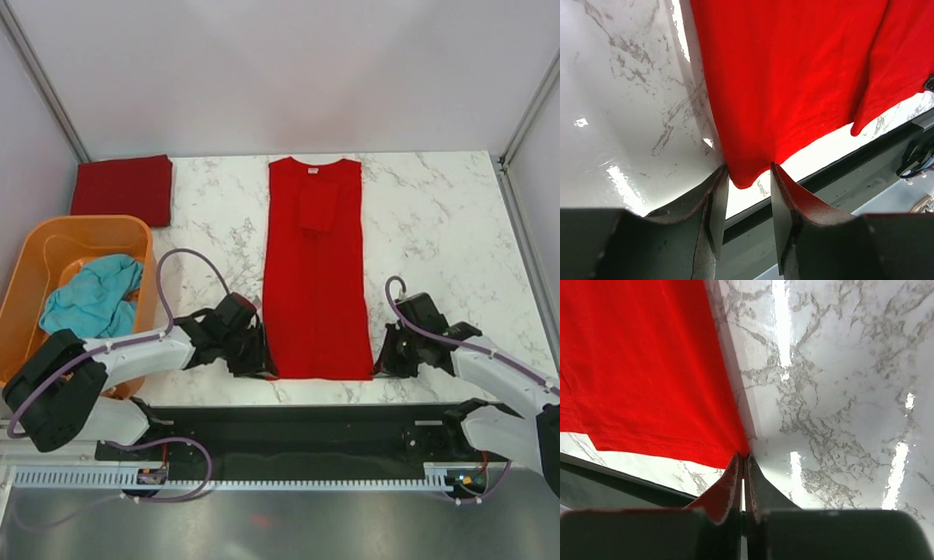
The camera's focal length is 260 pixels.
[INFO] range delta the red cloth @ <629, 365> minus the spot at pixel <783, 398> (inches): 1.1
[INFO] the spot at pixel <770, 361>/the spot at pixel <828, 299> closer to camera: spot at pixel <828, 299>
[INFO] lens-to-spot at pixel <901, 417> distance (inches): 3.9
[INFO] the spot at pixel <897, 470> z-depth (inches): 4.4
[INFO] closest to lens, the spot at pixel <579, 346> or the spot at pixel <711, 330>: spot at pixel <711, 330>
